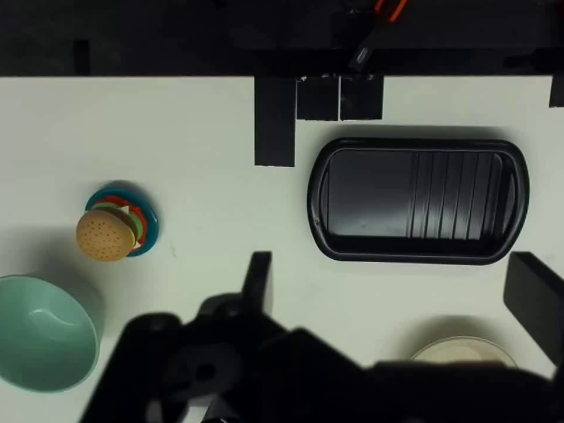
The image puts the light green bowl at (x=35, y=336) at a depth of 60.3 cm.
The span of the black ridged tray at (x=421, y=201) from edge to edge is 15.2 cm.
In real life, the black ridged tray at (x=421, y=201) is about 26.4 cm long.
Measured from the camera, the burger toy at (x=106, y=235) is 51.7 cm away.
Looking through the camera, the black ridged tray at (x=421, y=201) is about 53.8 cm away.
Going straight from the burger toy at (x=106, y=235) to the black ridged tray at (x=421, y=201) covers 38.4 cm.
